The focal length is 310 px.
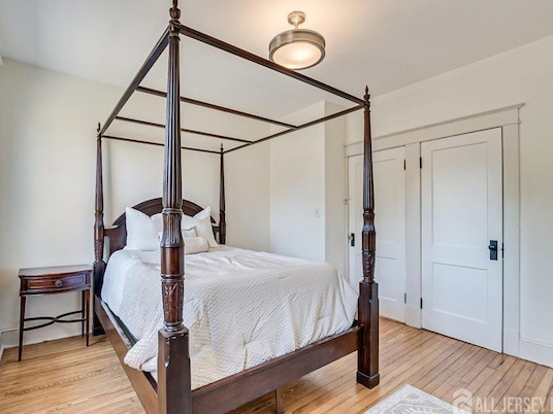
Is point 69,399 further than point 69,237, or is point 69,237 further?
point 69,237

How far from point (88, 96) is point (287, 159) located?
255cm

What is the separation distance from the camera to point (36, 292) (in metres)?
2.45

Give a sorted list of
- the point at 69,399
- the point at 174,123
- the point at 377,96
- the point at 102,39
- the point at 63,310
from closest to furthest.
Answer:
1. the point at 174,123
2. the point at 69,399
3. the point at 102,39
4. the point at 63,310
5. the point at 377,96

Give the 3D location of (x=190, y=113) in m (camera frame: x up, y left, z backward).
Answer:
(1.19, 1.10, -3.83)

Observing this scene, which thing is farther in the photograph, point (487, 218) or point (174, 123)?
point (487, 218)

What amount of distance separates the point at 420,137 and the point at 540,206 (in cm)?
123

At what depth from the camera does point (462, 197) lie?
314 cm

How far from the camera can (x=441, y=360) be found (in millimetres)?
2660

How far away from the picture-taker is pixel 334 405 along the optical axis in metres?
1.98

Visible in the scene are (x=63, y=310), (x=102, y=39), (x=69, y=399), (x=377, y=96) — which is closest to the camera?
(x=69, y=399)

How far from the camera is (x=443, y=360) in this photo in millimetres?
2661

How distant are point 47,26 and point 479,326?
4485 millimetres

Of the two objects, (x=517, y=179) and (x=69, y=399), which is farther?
(x=517, y=179)

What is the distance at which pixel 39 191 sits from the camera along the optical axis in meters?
2.81

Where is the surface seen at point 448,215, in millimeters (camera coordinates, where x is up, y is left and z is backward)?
(-91, -1750, -3239)

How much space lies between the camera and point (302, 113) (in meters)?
4.25

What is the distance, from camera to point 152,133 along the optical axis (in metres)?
3.50

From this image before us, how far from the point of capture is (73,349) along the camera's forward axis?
266cm

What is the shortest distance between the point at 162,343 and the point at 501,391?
2.37m

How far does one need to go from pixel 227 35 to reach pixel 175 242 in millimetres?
1929

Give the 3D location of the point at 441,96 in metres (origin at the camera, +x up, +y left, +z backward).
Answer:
(1.14, -1.68, -3.24)

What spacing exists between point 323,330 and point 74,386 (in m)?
1.81
